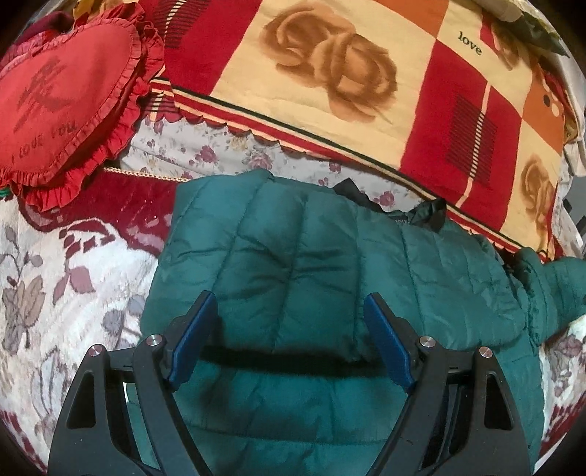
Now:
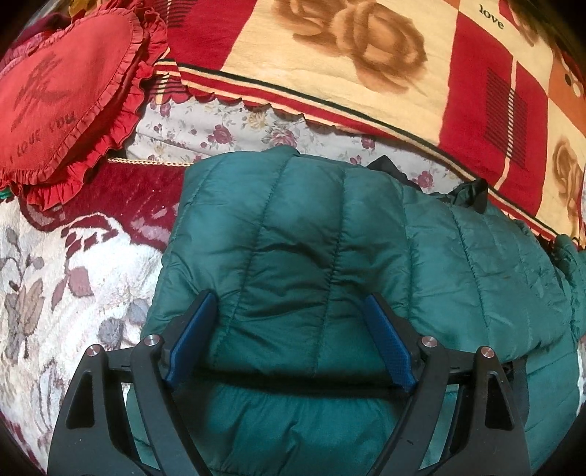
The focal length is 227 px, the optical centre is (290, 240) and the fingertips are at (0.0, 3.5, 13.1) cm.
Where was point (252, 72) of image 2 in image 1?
[237, 99]
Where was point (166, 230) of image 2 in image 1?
[158, 238]
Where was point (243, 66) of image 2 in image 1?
[229, 93]
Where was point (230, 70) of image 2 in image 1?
[217, 96]
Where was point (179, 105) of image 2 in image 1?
[171, 124]
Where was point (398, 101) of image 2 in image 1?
[365, 129]
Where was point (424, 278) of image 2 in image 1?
[368, 280]
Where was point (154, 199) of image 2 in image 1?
[146, 209]
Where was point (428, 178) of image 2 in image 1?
[389, 198]
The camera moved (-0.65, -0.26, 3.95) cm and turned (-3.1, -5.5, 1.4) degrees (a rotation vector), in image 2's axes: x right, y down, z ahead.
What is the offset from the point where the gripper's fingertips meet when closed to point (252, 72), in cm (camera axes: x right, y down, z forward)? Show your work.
Match in image 1: (237, 99)
Lens distortion: too large to triangulate
Estimated depth ≈ 20.5 cm
Right of the camera ≈ -4.3 cm
Down from the camera ≈ -19.2 cm
Offset = (right, down, depth) − fingertips = (-4.3, -19.2, 20.5) − (0.0, 3.5, 13.1) = (-4.3, -22.7, 7.4) cm
Would the fingertips close on that exact spot? no
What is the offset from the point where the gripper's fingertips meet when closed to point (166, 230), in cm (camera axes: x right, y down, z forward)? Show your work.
Match in image 1: (158, 238)
Lens distortion: too large to triangulate
Estimated depth ≈ 18.5 cm
Right of the camera ≈ -11.3 cm
Down from the camera ≈ -0.9 cm
Offset = (right, down, depth) − fingertips = (-11.3, -0.9, 18.5) − (0.0, 3.5, 13.1) = (-11.3, -4.4, 5.4) cm
Would the fingertips close on that exact spot? no
